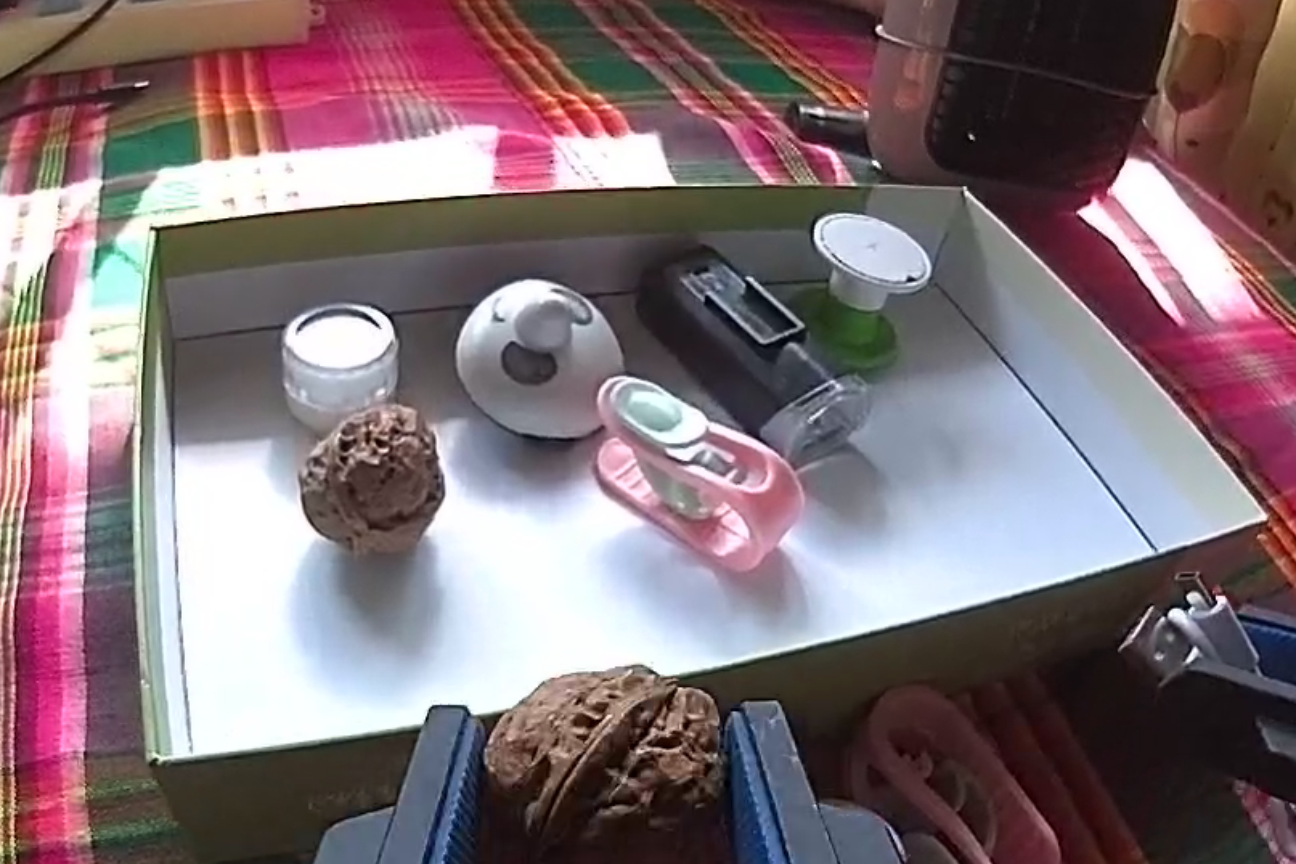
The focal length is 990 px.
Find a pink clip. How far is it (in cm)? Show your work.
Position in the image: (713, 487)
Endpoints: (604, 426), (786, 531)
Size in pixels = sqrt((786 - 604)^2 + (531 - 426)^2) = 210 px
Physical size: about 4.5 cm
Depth = focal length * physical size / size in pixels = 990 * 4.5 / 210 = 21.2 cm
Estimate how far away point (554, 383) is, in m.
0.225
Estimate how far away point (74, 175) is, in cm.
29.5
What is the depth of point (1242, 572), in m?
0.241
